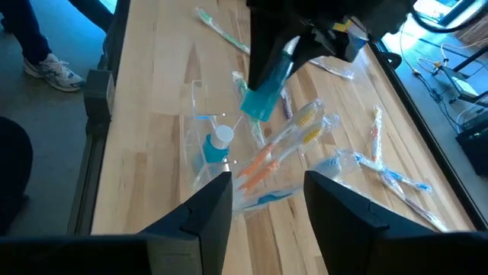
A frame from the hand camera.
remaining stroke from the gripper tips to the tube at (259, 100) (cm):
14.6
